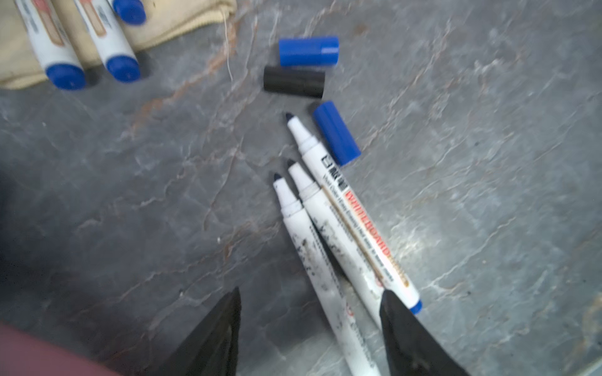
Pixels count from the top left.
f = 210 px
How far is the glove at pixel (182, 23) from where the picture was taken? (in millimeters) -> 116 mm.
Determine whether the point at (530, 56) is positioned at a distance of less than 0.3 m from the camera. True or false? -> True.
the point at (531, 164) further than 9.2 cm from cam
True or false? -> True.
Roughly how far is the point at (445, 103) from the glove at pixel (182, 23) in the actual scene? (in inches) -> 6.4 in.
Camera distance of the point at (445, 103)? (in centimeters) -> 13.7 cm.
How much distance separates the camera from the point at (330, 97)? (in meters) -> 0.130 m.
